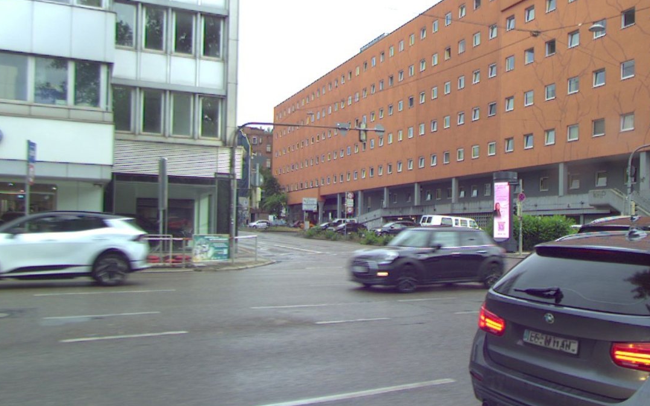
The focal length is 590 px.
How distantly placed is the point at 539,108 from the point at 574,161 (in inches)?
227

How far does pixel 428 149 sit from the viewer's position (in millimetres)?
72400

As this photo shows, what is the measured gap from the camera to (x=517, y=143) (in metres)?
57.3

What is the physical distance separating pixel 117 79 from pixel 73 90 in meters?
3.88

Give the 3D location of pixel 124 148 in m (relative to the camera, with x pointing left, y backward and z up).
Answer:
(8.38, -25.08, 2.17)

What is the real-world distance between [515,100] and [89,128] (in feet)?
151

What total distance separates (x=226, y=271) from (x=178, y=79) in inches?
493

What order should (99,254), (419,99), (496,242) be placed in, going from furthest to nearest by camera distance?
(419,99) > (99,254) > (496,242)

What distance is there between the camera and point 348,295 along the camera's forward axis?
11291mm

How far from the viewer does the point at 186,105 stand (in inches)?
1106

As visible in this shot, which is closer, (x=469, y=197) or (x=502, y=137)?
(x=502, y=137)

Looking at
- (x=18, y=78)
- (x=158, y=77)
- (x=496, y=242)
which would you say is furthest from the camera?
(x=158, y=77)

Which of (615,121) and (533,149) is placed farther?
(533,149)

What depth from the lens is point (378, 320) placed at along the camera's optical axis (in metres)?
8.48

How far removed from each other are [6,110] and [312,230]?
42.4 meters

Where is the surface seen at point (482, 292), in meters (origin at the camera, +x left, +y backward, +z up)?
(-0.84, -3.13, -0.46)

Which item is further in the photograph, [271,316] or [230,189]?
[230,189]

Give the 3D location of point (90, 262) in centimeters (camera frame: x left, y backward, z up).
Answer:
(516, -1321, -127)

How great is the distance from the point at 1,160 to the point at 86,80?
12.9 ft

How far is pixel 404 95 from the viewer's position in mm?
78291

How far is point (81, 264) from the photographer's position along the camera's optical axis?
43.2 feet

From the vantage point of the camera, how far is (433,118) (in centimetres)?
7145

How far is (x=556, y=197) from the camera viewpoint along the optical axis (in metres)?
52.0
